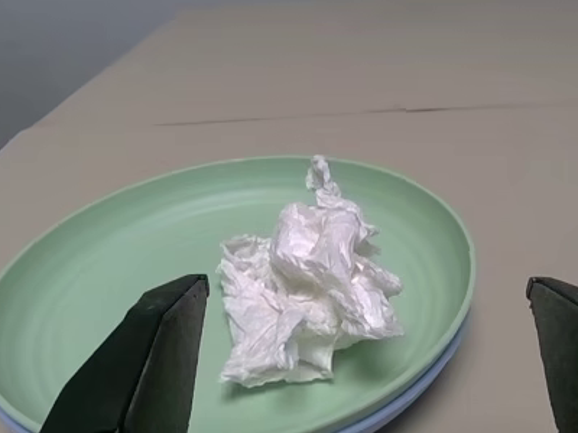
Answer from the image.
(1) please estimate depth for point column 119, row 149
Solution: 442 mm
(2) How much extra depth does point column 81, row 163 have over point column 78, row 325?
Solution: 189 mm
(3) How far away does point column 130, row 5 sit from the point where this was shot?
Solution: 1366 mm
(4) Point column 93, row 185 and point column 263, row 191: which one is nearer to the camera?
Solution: Point column 263, row 191
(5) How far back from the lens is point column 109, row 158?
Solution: 426 mm
